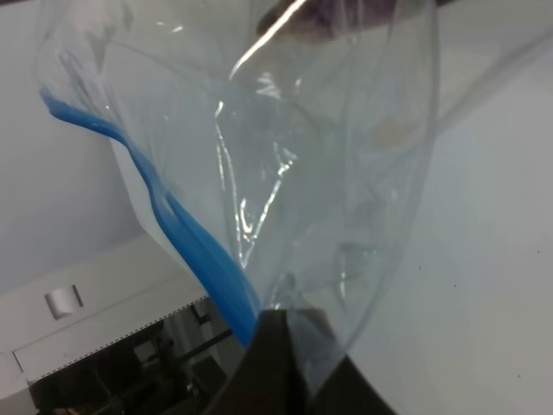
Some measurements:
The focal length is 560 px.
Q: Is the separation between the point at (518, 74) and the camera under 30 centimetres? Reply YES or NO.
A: YES
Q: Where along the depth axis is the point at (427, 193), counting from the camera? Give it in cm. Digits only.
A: 22.2
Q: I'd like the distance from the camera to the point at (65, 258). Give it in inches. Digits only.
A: 38.1
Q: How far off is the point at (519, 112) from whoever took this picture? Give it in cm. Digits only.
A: 17.6
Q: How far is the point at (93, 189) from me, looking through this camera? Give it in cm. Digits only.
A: 88.6
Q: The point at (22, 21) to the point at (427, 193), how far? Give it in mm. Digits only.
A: 611
